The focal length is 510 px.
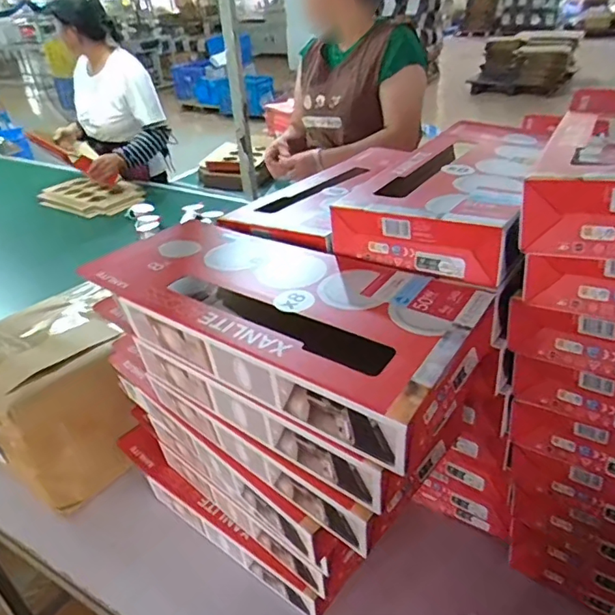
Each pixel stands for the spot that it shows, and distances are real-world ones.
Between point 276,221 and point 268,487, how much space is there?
0.404 meters

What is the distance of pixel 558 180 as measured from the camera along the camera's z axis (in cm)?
38.5

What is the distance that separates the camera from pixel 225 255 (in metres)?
0.591

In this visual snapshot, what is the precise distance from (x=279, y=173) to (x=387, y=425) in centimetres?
127.7

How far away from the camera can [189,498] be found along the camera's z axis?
30.08 inches

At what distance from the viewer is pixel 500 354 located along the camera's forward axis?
1.703 feet

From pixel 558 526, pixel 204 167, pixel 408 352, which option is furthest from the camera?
pixel 204 167

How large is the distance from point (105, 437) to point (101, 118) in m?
1.567

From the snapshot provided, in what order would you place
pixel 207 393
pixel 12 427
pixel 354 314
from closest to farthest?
pixel 354 314, pixel 207 393, pixel 12 427

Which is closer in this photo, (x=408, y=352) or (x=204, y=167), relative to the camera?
(x=408, y=352)

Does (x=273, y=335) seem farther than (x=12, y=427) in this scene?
No

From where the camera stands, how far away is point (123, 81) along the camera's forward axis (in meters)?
1.903

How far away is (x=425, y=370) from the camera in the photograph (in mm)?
399

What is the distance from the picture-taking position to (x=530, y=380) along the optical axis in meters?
0.529

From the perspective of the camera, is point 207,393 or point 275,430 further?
point 207,393

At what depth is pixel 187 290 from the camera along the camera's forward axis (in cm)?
63.4

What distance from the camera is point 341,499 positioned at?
0.455 meters

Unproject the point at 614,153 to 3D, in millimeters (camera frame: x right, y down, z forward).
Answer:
(407, -205, 684)

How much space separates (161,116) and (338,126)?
2.820ft

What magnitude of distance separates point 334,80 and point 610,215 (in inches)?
48.60

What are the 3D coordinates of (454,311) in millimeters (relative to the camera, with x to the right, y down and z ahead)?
(130, 3, 457)

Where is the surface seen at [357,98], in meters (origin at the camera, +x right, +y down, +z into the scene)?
(0.135, -0.566, 1.395)

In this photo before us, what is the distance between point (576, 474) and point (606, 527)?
0.233 feet
